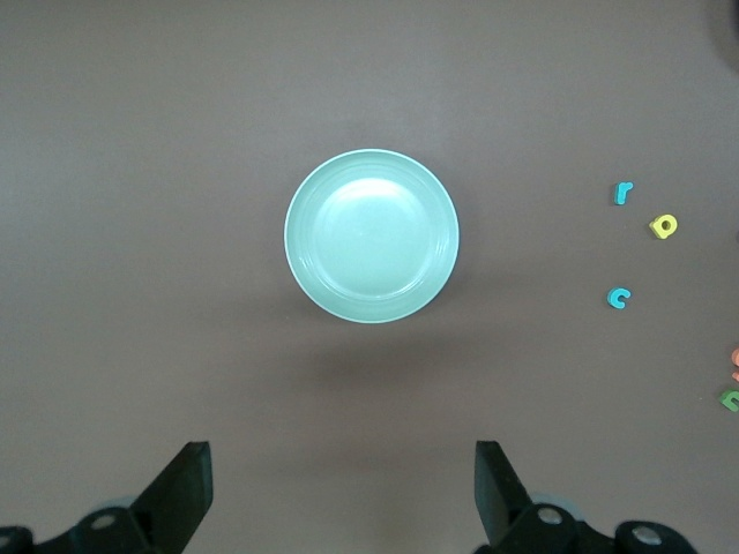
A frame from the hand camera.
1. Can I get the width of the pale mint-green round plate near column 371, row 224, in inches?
roughly 7.7 inches
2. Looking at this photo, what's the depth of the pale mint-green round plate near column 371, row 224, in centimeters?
roughly 52.0 centimeters
